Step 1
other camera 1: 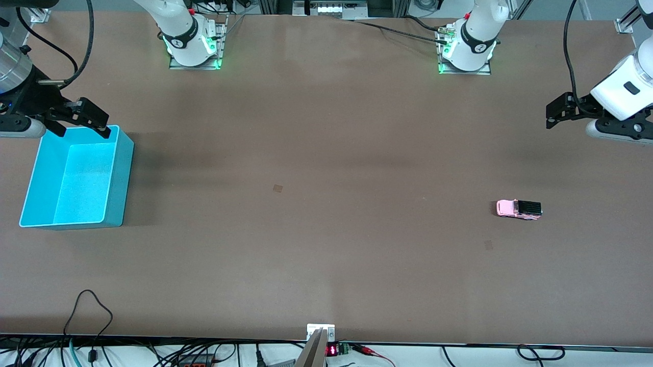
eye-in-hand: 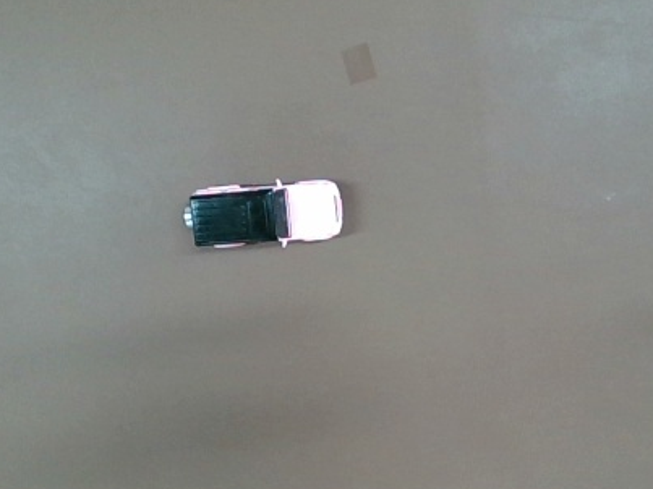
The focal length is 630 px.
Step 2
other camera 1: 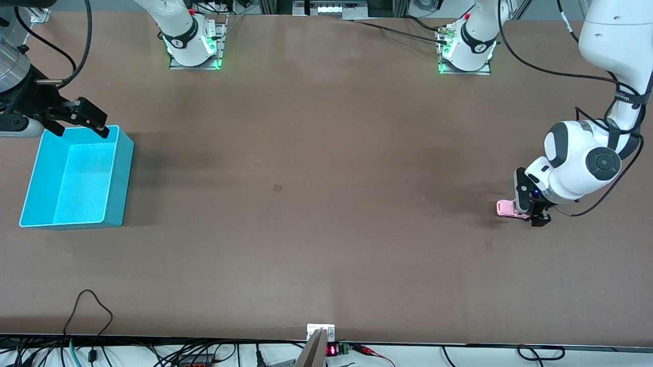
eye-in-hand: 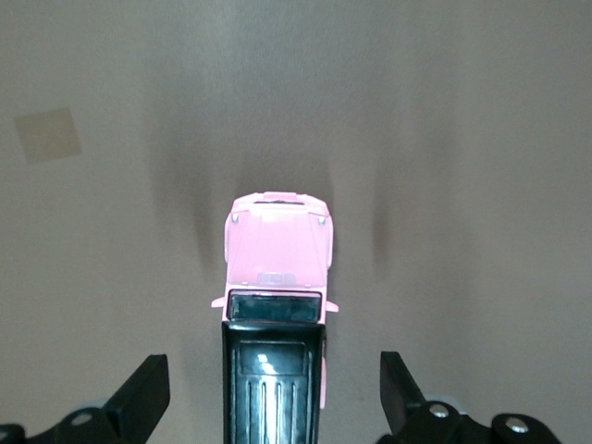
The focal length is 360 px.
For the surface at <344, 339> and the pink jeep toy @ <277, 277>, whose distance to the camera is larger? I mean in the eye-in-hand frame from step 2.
the surface at <344, 339>
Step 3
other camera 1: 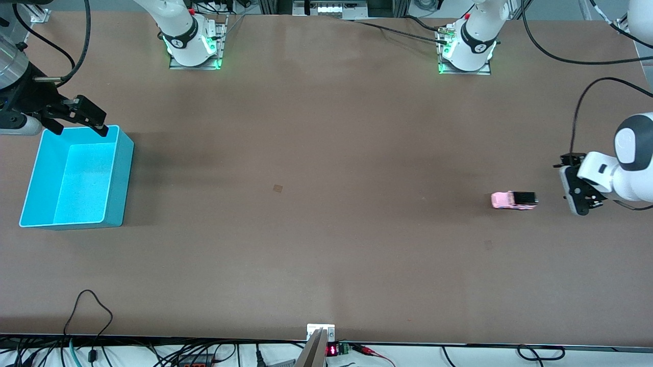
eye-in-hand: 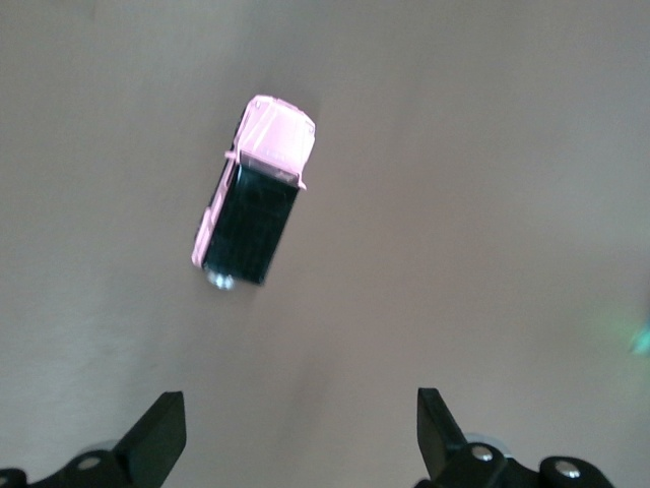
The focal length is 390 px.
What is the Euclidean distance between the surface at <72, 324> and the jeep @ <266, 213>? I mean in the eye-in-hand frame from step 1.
approximately 22.5 cm
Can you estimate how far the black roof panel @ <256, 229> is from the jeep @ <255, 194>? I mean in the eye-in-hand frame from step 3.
approximately 2.3 cm
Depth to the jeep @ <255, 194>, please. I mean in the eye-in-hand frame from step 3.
approximately 24.9 cm
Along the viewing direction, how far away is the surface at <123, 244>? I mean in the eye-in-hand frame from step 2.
approximately 18.8 cm
